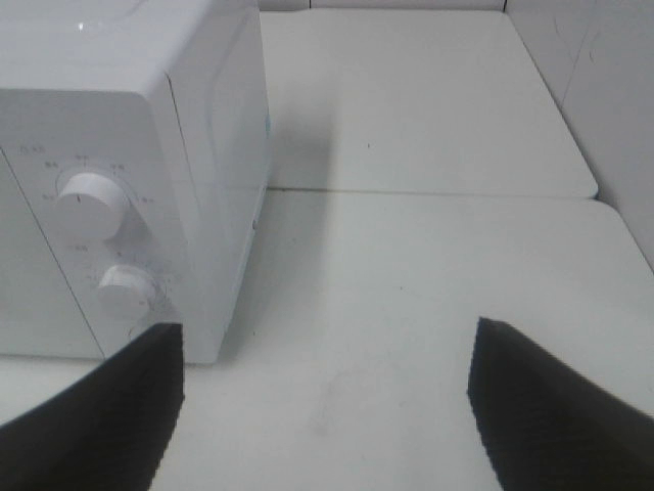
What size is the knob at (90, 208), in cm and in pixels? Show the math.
Actual size ≈ 4.2 cm
Edge pixels: (76, 237), (106, 177)
Size in pixels = √((106 − 76)² + (237 − 177)²) = 67 px
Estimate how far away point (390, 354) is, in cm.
43.7
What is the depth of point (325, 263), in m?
0.52
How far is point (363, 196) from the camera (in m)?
0.59
